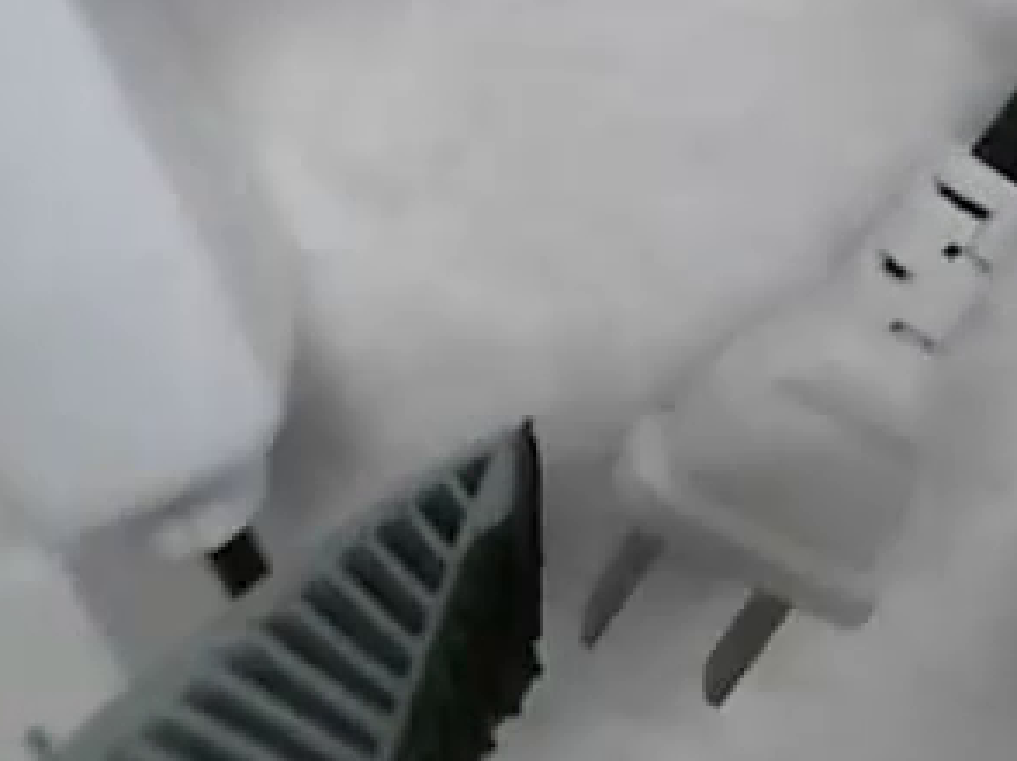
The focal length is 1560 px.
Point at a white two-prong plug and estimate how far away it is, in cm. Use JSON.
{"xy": [776, 468], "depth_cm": 12.6}
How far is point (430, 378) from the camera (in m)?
0.134
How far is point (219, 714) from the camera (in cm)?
9.5
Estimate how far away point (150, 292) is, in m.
0.097
